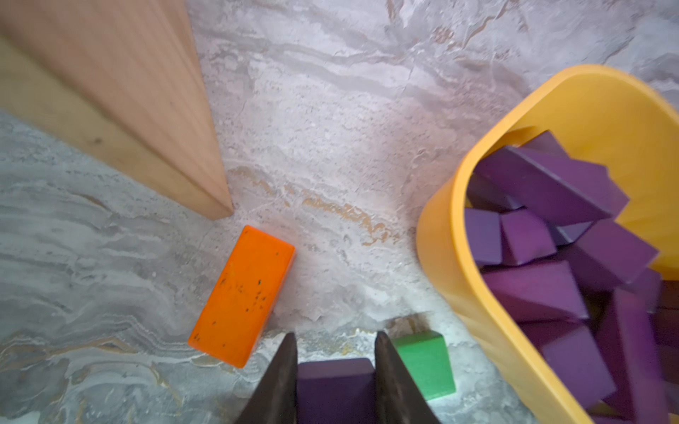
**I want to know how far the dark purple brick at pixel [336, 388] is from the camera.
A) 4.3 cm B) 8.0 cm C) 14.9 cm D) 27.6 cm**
B

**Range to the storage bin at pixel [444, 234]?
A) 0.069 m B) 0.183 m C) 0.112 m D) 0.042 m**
C

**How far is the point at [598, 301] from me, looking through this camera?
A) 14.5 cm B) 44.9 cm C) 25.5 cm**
A

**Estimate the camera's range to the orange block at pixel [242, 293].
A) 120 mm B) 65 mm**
A

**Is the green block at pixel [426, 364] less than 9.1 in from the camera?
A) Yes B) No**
A

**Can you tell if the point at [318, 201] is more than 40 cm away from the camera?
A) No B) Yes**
A

